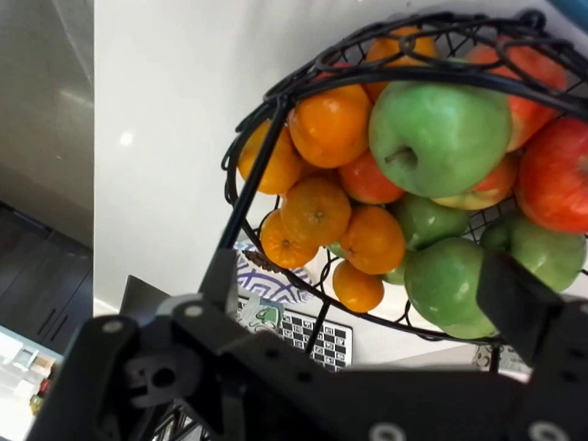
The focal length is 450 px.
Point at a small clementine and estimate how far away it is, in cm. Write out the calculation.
Position in the image: (358, 287)
Opposite edges: (332, 278), (381, 301)
Size in the image = sqrt((381 - 332)^2 + (301 - 278)^2) = 54 px
Actual size: about 5.0 cm
Depth = focal length * actual size / size in the image = 450 * 5.0 / 54 = 41.7 cm
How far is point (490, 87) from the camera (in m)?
0.209
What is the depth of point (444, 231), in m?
0.364
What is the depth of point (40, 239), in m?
4.198
